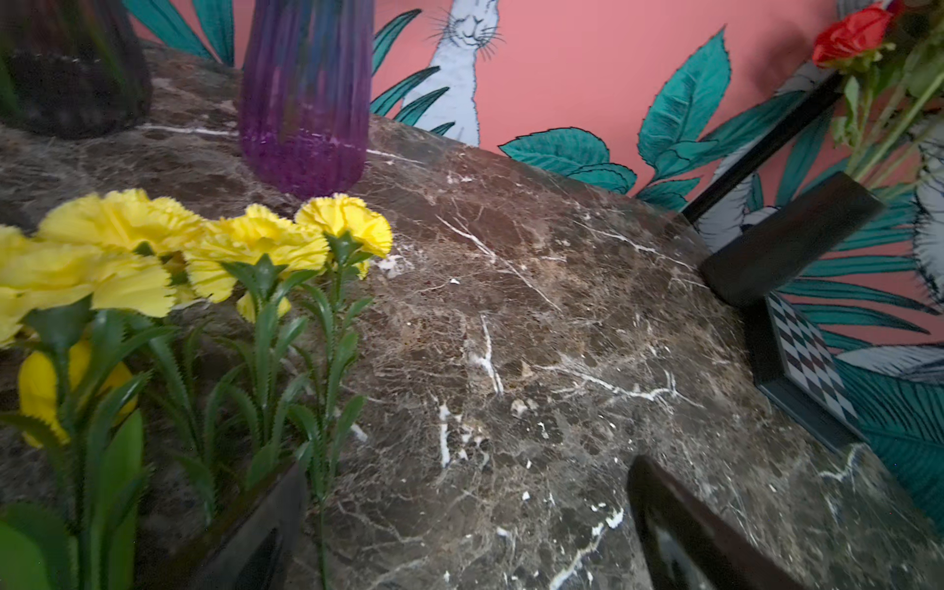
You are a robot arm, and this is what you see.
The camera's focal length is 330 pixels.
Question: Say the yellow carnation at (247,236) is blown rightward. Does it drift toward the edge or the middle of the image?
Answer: the middle

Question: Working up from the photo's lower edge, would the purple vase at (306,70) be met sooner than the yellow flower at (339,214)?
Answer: no

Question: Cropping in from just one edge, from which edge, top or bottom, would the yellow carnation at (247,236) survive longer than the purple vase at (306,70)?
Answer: top

